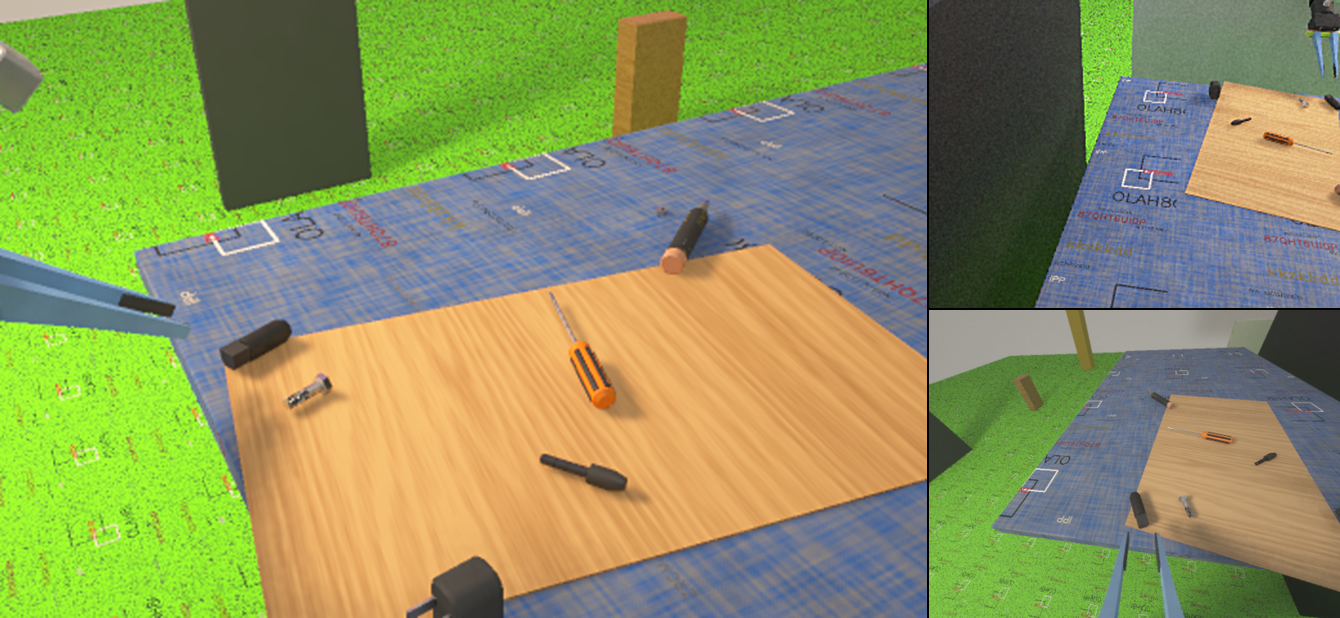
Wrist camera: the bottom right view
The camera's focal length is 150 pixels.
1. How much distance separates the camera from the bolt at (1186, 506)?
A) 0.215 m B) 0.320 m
A) 0.215 m
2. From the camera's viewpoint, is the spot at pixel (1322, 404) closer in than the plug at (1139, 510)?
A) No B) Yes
A) No
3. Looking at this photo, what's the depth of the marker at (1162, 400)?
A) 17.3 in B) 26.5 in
A) 17.3 in
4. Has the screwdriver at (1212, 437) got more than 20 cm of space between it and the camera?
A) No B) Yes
B) Yes
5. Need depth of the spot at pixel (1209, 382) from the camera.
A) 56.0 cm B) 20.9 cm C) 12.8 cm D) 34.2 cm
A) 56.0 cm
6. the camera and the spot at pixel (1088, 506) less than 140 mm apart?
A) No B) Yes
A) No
